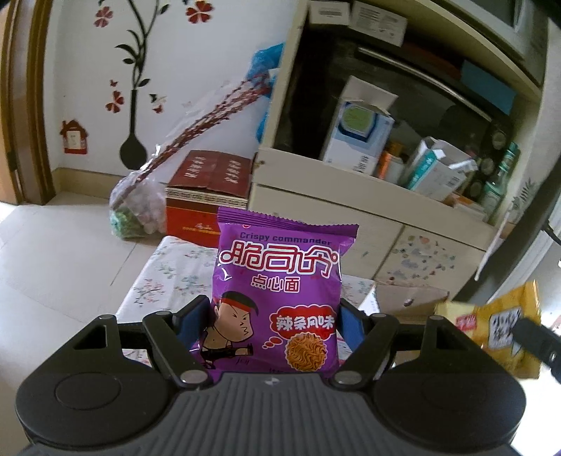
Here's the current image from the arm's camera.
**Question:** Can you see a purple noodle-snack packet?
**Answer:** Yes

**Question:** What's the distance from my viewpoint to point (215,446), in inches?
**Answer:** 1.5 in

**Question:** What's the depth to the plastic bag at (136,211), in inches?
**Answer:** 31.2 in

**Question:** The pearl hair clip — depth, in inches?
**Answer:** No pearl hair clip visible

**Question:** Give the pixel coordinates of the cream cabinet.
**Answer:** (386,217)

**Question:** Does this frame include the floral tablecloth?
**Answer:** Yes

**Question:** What's the camera depth reading for point (225,165), in inches?
**Answer:** 29.1 in

